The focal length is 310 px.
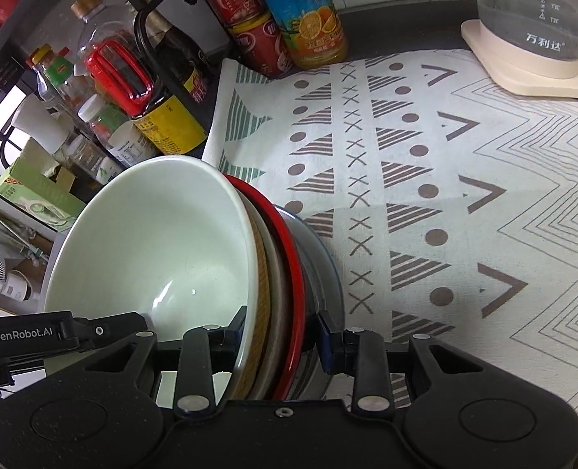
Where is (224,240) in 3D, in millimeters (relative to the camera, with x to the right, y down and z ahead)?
(-34, 3, 160)

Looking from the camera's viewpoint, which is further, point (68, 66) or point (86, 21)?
point (68, 66)

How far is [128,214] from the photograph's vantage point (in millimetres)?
160

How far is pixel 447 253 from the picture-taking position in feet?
0.691

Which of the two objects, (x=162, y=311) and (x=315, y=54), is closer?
(x=162, y=311)

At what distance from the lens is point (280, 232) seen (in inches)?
4.85

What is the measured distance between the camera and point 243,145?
0.348 metres

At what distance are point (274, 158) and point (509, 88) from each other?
274 mm

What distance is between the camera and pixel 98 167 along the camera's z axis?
397 millimetres

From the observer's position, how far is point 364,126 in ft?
0.965

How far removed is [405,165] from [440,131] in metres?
0.056

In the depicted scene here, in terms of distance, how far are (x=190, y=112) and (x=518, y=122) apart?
339 millimetres

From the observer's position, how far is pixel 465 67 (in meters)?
0.279

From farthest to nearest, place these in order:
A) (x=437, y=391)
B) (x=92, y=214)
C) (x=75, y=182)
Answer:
(x=75, y=182) → (x=92, y=214) → (x=437, y=391)

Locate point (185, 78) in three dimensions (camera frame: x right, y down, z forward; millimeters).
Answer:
(-111, -171, 289)

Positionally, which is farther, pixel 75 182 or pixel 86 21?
pixel 75 182

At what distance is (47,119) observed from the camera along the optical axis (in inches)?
13.05

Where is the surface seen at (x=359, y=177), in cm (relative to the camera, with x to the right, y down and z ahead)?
(6.4, -5.2, 26.9)

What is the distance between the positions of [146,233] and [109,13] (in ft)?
0.830

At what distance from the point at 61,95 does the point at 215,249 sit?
1.230 feet

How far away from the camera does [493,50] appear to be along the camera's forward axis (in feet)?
0.802

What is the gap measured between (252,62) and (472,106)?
28.8 centimetres

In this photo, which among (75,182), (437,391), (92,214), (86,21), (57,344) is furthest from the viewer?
(75,182)
